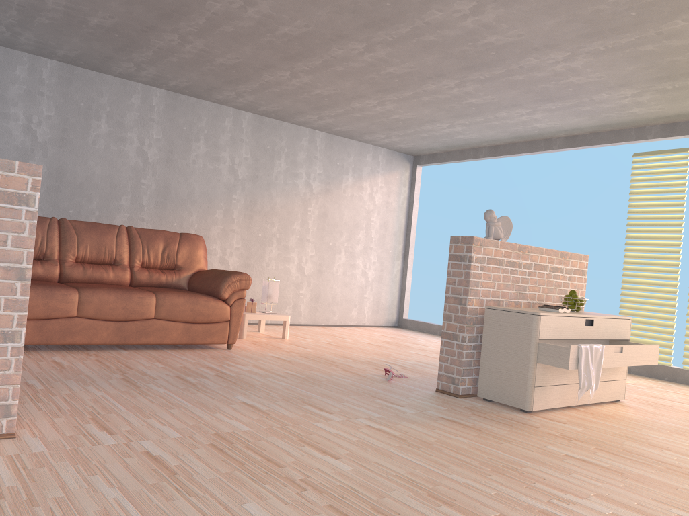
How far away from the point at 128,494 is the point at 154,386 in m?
1.56

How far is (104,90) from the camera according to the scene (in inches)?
233

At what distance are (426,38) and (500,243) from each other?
1569 mm

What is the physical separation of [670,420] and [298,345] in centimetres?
312

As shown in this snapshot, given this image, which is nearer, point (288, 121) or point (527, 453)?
point (527, 453)

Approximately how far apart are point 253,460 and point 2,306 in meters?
1.11

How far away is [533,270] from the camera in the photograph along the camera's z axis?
430cm

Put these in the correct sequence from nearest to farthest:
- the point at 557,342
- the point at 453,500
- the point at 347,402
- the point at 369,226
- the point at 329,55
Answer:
the point at 453,500, the point at 347,402, the point at 557,342, the point at 329,55, the point at 369,226

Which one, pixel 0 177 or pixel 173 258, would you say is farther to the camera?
pixel 173 258

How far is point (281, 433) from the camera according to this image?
8.85 feet

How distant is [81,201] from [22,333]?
3.88m

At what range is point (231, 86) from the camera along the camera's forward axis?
5.94 m

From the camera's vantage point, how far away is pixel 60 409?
2740 millimetres

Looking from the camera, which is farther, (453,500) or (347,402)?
(347,402)

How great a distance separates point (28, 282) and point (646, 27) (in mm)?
3798

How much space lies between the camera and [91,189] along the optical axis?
19.3 ft

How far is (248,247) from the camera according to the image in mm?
6995

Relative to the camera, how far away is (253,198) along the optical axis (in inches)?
276

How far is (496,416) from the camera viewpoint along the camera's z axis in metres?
3.43

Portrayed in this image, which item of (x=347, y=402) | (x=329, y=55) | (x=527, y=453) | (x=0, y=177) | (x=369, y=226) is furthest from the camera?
(x=369, y=226)

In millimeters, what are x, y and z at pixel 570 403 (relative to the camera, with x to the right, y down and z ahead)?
(1455, 939, 3847)

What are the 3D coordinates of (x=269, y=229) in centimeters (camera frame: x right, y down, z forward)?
(-90, -34, 715)

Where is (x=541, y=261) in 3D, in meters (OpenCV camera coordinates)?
(1.44, 0.03, 4.36)
